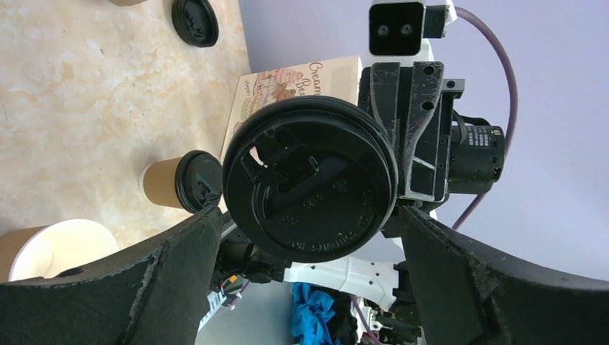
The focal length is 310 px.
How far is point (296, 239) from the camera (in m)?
0.155
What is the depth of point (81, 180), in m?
0.372
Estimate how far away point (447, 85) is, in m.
0.237
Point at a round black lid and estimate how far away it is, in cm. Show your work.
Pixel: (312, 192)
Edge pixels: (222, 179), (396, 179)
Span in the image = 396 - 222 = 174 px
Physical span: about 8.1 cm
Depth = focal length * physical span / span in the image = 310 * 8.1 / 174 = 14.4 cm
